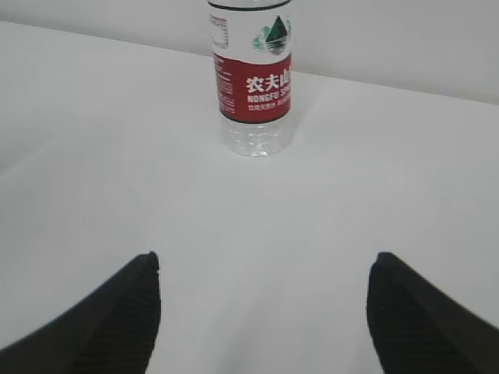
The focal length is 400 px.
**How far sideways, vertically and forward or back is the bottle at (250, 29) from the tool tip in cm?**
left 0.4 centimetres; up 5.4 centimetres; forward 20.5 centimetres

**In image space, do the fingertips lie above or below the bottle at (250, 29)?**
below

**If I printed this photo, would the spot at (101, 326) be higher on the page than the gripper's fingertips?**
no

